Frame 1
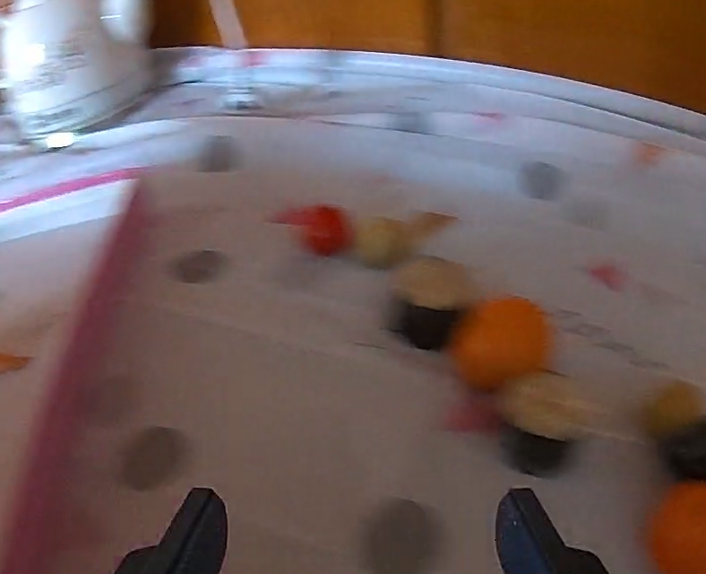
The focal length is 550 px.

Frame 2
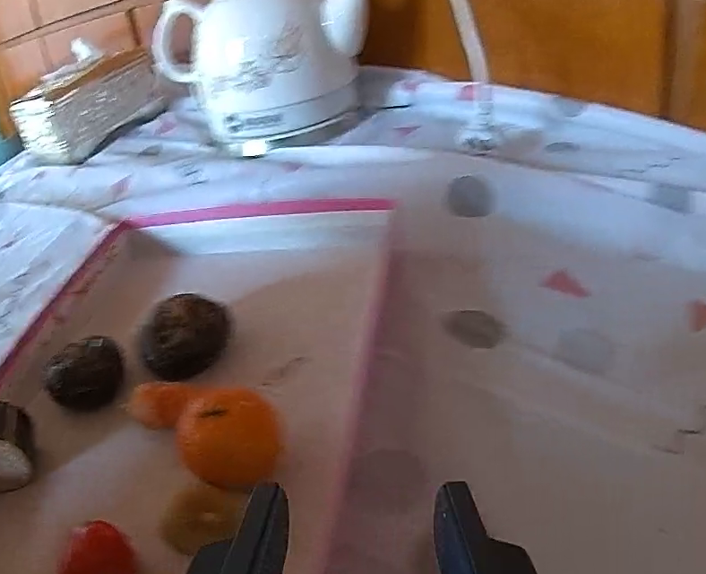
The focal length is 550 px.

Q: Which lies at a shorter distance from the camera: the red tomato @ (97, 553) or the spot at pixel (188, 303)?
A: red tomato @ (97, 553)
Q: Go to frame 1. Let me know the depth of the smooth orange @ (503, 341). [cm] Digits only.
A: 20.3
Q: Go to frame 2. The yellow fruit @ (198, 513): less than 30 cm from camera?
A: Yes
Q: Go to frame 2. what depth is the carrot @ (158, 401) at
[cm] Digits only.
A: 21.6
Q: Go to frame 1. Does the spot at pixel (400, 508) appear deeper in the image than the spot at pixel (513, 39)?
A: No
